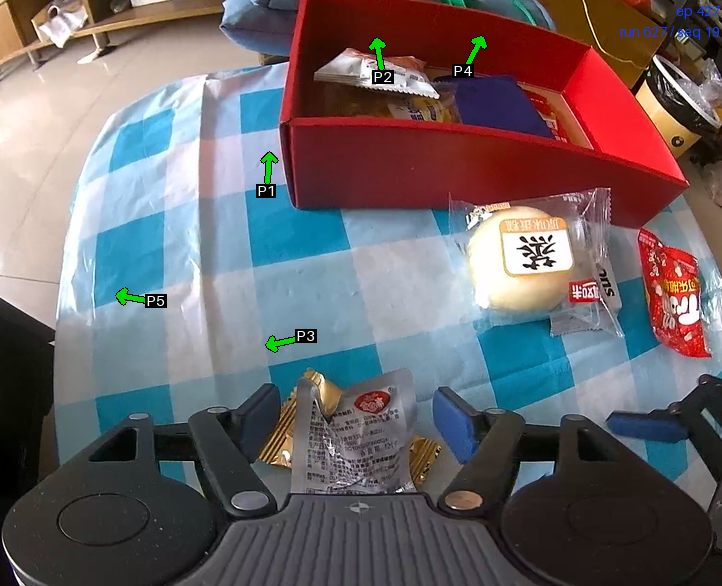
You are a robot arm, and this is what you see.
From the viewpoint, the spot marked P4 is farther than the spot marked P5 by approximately 7 centimeters.
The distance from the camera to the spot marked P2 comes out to 26 centimeters.
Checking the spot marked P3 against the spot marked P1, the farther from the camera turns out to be the spot marked P1.
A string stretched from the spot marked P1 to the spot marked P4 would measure 22 centimeters.
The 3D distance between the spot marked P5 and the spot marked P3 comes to 10 centimeters.
